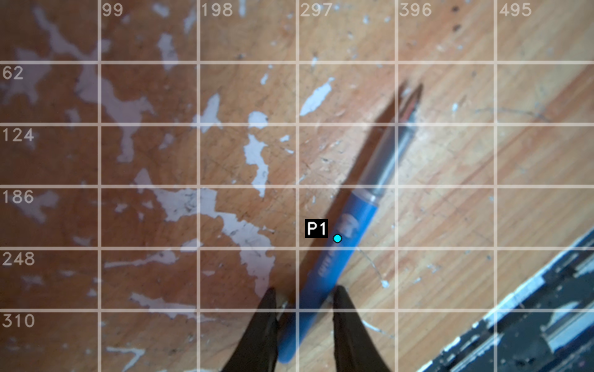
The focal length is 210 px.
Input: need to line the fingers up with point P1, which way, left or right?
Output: Right.
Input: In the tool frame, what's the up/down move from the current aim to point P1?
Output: 3.0cm up.
